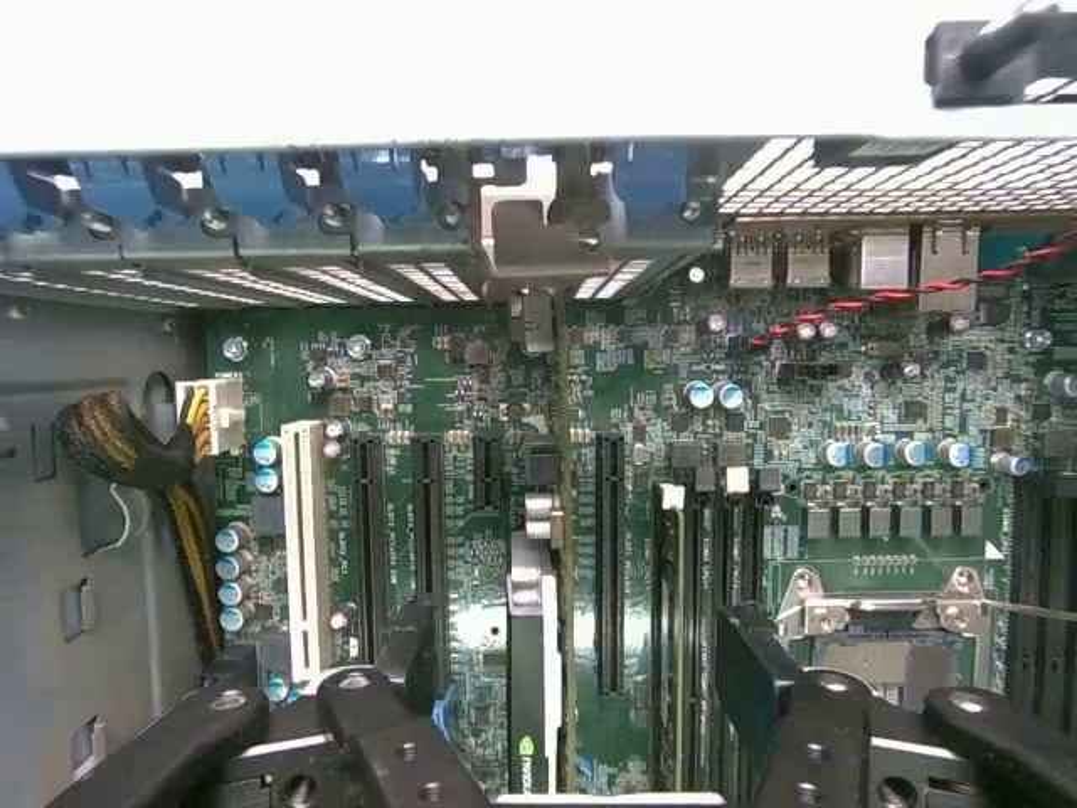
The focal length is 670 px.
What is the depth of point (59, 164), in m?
0.108
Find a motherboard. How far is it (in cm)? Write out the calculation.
Location: (820, 470)
Edges: (219, 526), (1013, 526)
Apparent size = 1013 - 219 = 794 px
Actual size ≈ 27.7 cm
Distance from the camera = focal length * actual size / apparent size = 670 * 27.7 / 794 = 23.4 cm
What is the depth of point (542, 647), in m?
0.173
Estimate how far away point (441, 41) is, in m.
0.071
